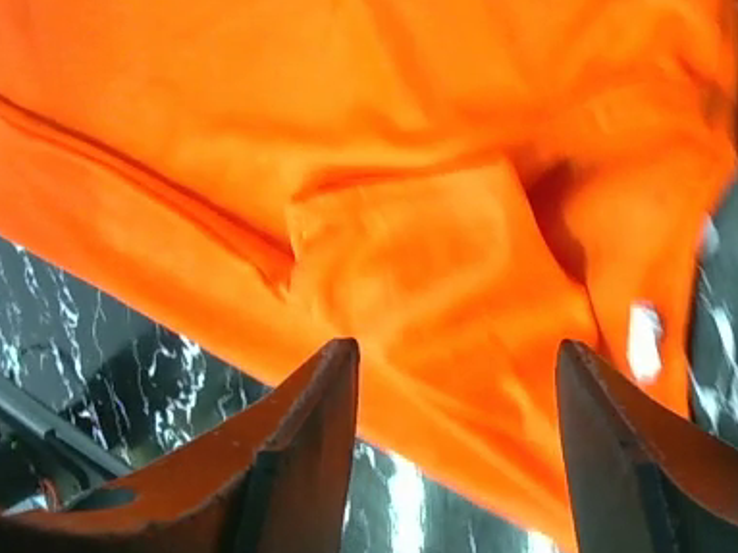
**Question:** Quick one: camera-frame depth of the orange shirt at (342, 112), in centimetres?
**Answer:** 34.0 cm

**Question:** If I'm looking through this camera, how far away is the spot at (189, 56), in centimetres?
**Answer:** 39.8 cm

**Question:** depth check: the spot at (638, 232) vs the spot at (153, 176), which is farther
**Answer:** The spot at (153, 176)

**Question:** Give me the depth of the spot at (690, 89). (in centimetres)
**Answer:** 23.1 cm

